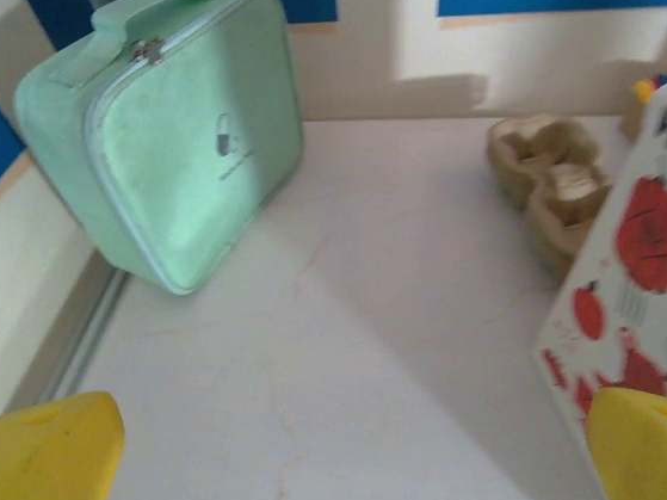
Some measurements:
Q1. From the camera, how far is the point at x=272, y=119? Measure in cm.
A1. roughly 50.7 cm

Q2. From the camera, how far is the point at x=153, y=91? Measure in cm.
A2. roughly 34.9 cm

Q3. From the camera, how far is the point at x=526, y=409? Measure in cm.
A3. roughly 37.5 cm

